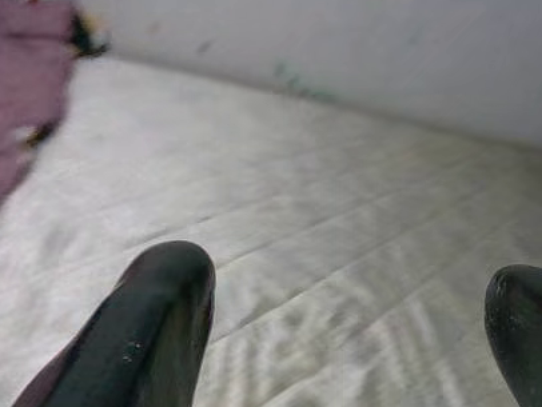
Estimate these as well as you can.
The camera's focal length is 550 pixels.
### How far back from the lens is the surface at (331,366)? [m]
0.600 meters

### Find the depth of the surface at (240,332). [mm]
615 millimeters

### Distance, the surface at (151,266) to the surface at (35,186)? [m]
0.756 meters

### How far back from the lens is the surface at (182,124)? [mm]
1064 millimeters

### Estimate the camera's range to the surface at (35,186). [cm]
78.1 centimeters

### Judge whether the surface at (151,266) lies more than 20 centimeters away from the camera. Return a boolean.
false

